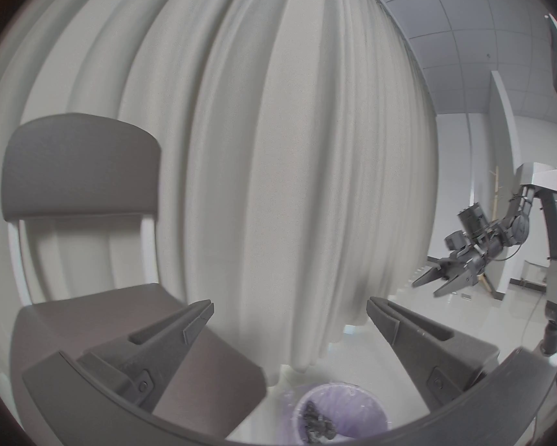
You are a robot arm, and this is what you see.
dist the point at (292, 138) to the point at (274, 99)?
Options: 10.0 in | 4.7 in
4.7 in
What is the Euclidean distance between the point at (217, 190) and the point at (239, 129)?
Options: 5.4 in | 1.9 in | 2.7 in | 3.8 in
5.4 in
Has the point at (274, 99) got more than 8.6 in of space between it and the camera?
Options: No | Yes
Yes
